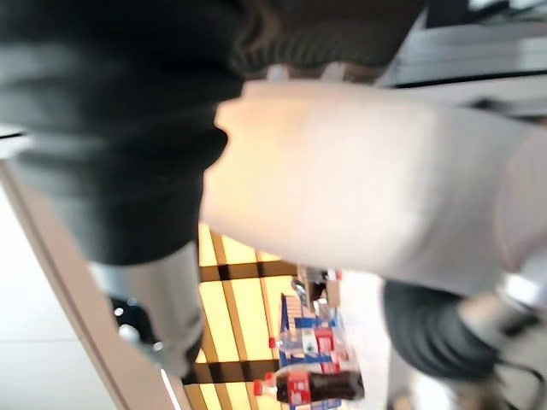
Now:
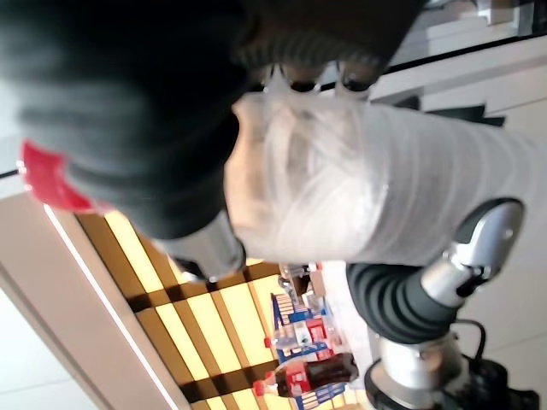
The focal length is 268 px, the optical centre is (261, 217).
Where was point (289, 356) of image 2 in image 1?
[289, 360]
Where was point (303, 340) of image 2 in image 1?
[309, 348]
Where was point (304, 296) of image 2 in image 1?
[316, 303]
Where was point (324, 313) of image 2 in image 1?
[333, 324]
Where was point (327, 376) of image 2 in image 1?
[330, 390]
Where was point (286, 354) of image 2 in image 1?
[287, 357]
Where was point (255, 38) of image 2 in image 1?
on the gripper
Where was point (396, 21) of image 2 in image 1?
on the gripper
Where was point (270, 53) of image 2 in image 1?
on the gripper
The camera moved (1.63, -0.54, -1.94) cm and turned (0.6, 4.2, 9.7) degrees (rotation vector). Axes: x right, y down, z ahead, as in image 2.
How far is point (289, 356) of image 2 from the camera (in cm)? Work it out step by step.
Same point in image 1: (289, 360)
Lens distortion: small
Without the rotation = (289, 360) rotated by (-0.6, -4.2, -9.7) degrees = (293, 357)
Parallax in x = 293 - 289 = 4 px, too small to triangulate
Depth by eye ~ 85.6 cm
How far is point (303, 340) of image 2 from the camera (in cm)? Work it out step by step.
Same point in image 1: (309, 348)
Lens distortion: small
Without the rotation = (309, 348) rotated by (-0.6, -4.2, -9.7) degrees = (311, 341)
Parallax in x = 311 - 303 = 8 px, too small to triangulate
Depth by eye ~ 83.4 cm
